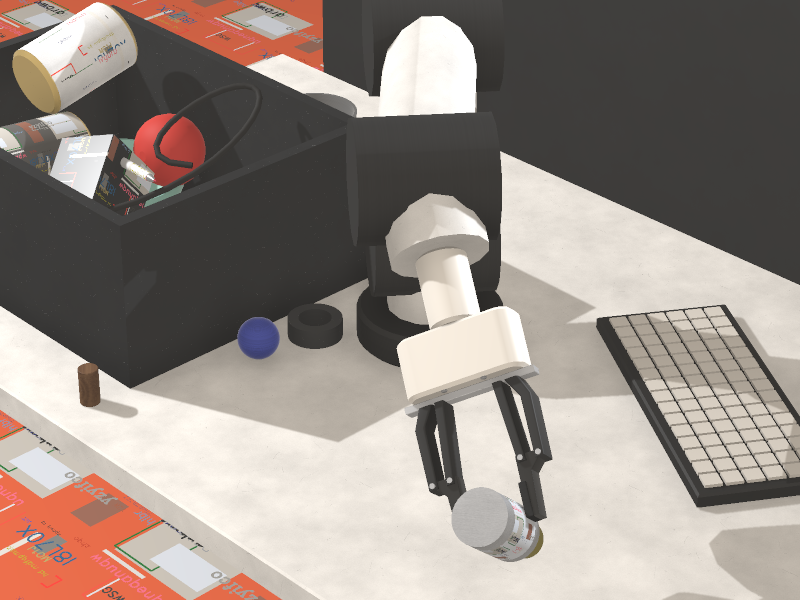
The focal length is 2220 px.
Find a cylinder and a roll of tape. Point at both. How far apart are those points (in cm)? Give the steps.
Cylinder: at (89, 385), depth ~ 200.1 cm
Roll of tape: at (315, 326), depth ~ 210.1 cm
Gap across the image ~ 20.6 cm
Depth gap = 210.1 - 200.1 = 10.0 cm
Straight-line distance = sqrt(gap across the image**2 + depth gap**2) = sqrt(20.6**2 + 10.0**2) = 22.9 cm
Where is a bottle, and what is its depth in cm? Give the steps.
Pixel: (495, 525)
Opposite edges: (484, 552), (511, 499)
Apparent size = sqrt((511 - 484)**2 + (552 - 499)**2) = 59 px
Physical size ~ 4.4 cm
Distance = focal length * physical size / apparent size = 2220 * 4.4 / 59 = 165.6 cm
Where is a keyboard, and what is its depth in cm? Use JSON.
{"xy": [709, 402], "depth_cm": 199.6}
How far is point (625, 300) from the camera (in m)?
2.185
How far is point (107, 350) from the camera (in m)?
2.046
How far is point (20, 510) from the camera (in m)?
3.047
